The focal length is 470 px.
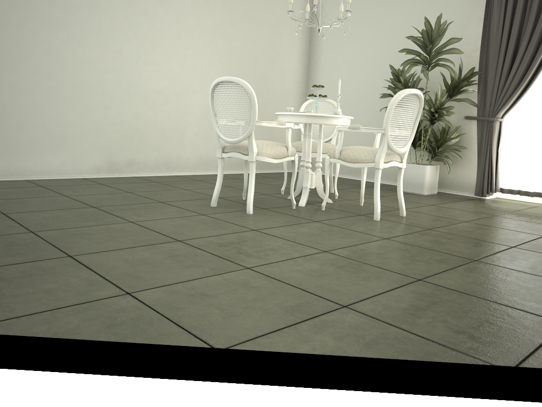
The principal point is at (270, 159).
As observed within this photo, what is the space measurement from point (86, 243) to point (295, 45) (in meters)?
5.55

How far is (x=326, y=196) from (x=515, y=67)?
9.00 feet

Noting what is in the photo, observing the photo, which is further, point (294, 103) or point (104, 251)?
point (294, 103)

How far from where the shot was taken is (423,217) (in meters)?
3.99

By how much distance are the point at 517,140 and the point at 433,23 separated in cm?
187

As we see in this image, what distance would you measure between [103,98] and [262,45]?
258 centimetres

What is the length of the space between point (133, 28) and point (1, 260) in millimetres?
3949

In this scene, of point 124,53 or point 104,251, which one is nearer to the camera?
point 104,251

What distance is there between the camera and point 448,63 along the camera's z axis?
5.92 m

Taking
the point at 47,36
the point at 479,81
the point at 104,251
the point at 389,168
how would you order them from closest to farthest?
the point at 104,251, the point at 47,36, the point at 479,81, the point at 389,168

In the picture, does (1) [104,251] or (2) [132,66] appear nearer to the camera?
(1) [104,251]

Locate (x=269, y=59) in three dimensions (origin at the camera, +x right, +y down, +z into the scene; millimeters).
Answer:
(-20, -1510, 7051)

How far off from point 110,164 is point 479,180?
430cm

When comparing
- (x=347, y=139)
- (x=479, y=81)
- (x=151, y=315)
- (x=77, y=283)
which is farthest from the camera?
(x=347, y=139)

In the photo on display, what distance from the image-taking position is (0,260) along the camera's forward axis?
2.14 metres

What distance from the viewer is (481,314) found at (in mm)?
1837

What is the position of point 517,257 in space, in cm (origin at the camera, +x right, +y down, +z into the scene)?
(147, 59, 278)

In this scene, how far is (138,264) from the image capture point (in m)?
2.21

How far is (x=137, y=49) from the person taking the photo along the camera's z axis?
5582 mm

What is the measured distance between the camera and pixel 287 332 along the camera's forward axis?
5.17 feet

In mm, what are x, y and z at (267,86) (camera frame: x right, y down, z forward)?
(-52, -1105, 7070)

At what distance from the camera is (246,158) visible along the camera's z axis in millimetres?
3710

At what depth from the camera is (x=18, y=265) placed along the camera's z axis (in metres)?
2.10
